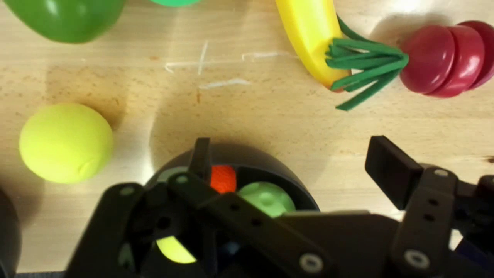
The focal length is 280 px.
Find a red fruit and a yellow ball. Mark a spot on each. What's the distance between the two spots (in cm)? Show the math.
Red fruit: at (427, 46), depth ≈ 19.4 cm
Yellow ball: at (66, 141), depth ≈ 19.3 cm
Gap in the image plane ≈ 25.5 cm
Depth gap = 19.4 - 19.3 = 0.1 cm
Total distance = √(gap in the image plane² + depth gap²) = √(25.5² + 0.1²) = 25.5 cm
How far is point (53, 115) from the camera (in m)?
0.195
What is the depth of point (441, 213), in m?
0.083
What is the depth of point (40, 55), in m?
0.211
